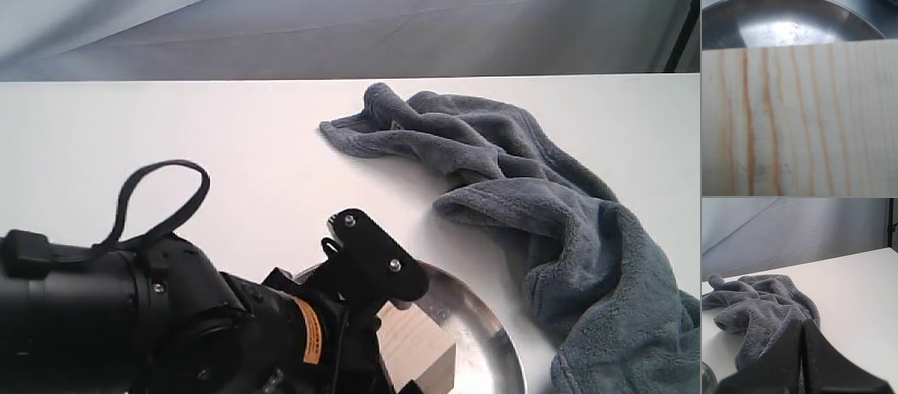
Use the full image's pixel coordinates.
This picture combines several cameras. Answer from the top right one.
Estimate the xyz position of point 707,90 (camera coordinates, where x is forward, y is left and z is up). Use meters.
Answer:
(0.062, 0.029, 0.002)

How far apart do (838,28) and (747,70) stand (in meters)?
0.16

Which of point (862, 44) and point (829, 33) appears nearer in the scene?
point (862, 44)

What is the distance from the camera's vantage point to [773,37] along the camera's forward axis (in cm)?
20.4

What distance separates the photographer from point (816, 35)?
0.673 ft

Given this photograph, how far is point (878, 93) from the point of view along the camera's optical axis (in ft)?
0.21

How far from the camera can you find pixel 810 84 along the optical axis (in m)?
0.06

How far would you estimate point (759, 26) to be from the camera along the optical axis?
0.20 m

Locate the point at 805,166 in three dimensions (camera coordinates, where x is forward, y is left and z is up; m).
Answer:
(0.058, -0.002, -0.019)

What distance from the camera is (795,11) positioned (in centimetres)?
20.2

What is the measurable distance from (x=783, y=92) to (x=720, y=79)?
20 mm

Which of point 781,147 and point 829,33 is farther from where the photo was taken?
point 829,33

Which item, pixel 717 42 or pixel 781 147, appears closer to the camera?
pixel 781 147

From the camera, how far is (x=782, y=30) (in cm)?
20.5

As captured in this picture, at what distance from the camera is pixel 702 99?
6.2 cm

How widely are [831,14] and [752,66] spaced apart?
0.526 ft

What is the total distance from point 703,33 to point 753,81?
6.49 inches
